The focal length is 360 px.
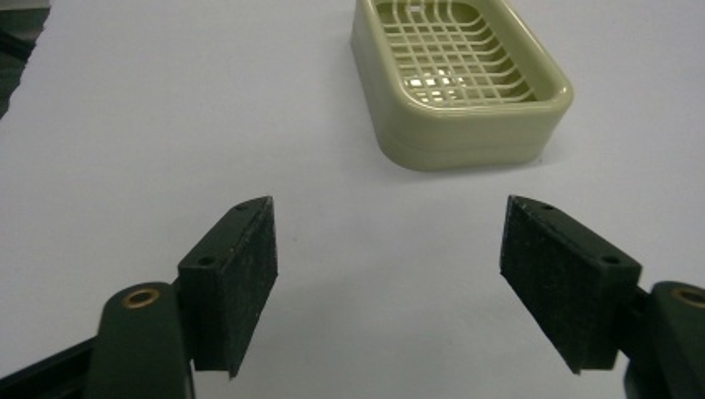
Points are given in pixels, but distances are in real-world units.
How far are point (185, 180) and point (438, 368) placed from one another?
12.5cm

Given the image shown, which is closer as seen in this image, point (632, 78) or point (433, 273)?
point (433, 273)

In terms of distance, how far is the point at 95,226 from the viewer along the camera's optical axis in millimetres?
141

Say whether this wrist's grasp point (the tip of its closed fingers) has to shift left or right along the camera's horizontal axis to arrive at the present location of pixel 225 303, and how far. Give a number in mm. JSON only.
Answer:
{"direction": "left", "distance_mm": 33}

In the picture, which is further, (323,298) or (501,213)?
(501,213)

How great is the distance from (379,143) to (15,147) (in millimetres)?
164

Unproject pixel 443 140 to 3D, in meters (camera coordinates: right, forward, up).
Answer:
(0.039, 0.155, 0.025)

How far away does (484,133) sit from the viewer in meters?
0.155

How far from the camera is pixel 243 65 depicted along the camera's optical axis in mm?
204

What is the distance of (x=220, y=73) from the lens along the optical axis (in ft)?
0.652

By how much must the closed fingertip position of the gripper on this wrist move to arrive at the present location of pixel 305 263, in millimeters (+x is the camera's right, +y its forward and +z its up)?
(-28, 24, -17)

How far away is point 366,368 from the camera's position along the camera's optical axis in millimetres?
118

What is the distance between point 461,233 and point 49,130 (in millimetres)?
194

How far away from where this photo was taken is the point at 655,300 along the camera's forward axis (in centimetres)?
6.1

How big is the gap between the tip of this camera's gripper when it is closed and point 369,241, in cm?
3.3

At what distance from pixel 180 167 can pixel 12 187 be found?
0.216 ft

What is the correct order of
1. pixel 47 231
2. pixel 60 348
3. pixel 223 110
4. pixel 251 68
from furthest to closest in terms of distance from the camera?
pixel 251 68 → pixel 223 110 → pixel 47 231 → pixel 60 348

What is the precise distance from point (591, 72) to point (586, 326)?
21.4 cm

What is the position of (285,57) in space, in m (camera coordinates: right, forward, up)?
(-0.040, 0.211, 0.084)

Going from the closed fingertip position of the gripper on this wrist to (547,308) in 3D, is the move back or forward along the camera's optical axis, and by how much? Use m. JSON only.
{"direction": "back", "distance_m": 0.034}

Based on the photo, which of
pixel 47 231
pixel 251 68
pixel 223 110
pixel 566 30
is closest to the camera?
pixel 47 231

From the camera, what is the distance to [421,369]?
11.9cm

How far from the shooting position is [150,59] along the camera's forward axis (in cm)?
20.3

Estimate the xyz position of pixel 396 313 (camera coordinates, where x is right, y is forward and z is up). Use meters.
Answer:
(0.016, 0.129, -0.041)

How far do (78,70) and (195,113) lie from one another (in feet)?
0.247

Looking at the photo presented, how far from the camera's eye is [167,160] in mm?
162

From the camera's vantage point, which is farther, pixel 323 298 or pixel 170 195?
pixel 170 195
